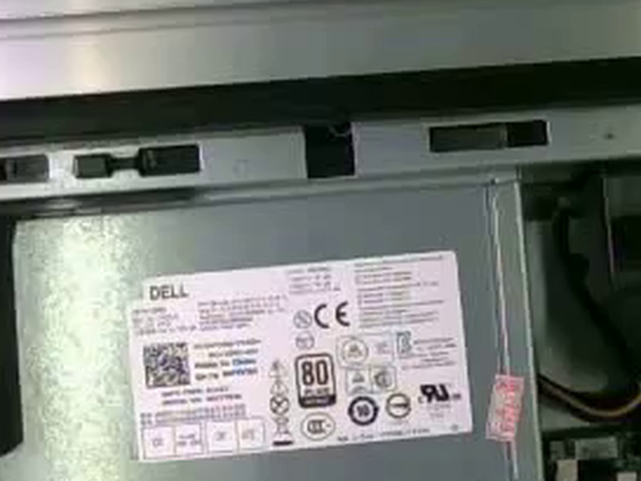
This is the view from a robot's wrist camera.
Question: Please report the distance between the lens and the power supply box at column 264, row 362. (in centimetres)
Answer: 21.5 centimetres

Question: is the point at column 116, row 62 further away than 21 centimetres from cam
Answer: yes

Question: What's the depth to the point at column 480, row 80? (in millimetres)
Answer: 208 millimetres

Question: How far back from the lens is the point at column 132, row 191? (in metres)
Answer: 0.208 metres

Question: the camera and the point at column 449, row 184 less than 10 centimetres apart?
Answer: no

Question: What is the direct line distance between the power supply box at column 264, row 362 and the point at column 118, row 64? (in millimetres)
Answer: 203 millimetres

